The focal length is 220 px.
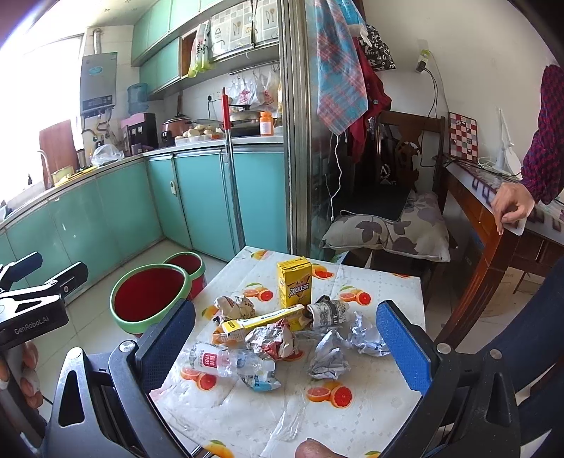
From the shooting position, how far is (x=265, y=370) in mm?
320

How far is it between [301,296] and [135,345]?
36.7 cm

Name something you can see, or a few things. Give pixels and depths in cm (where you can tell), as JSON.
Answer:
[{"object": "rolled paper tube", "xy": [327, 310], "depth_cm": 37.5}, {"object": "upright yellow drink box", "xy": [294, 282], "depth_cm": 38.7}, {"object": "crushed clear bottle", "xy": [225, 363]}, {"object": "bench", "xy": [370, 415]}, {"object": "flattened yellow carton", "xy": [261, 322]}, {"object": "crumpled foil wrappers", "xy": [325, 356], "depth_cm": 30.6}]

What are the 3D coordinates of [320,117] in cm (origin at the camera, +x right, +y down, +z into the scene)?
(11.4, -35.5, 56.5)

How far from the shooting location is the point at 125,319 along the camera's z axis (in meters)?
0.446

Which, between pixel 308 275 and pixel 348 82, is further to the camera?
pixel 348 82

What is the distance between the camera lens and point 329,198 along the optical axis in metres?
0.845

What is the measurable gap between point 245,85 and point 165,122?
658mm

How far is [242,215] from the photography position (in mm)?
1075

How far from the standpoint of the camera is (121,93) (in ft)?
4.041

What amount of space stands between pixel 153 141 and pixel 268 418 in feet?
6.882

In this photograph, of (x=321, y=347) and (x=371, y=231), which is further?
(x=371, y=231)

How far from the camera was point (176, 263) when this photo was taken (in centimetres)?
102.8

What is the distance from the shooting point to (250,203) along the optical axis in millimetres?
1014

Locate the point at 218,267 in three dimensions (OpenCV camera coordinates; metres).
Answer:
(-0.405, 0.190, 1.320)

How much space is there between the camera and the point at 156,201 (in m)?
1.470

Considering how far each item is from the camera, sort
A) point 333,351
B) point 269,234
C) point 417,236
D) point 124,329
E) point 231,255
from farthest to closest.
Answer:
1. point 231,255
2. point 269,234
3. point 417,236
4. point 124,329
5. point 333,351

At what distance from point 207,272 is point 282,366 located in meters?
1.047
